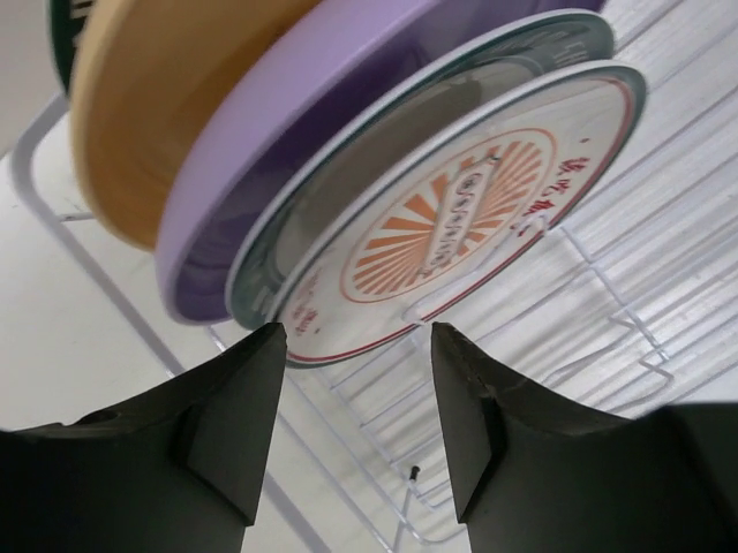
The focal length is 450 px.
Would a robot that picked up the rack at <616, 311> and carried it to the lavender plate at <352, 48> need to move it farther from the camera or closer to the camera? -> closer
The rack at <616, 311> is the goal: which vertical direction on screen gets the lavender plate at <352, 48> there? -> down
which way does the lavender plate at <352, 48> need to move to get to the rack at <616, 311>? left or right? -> right
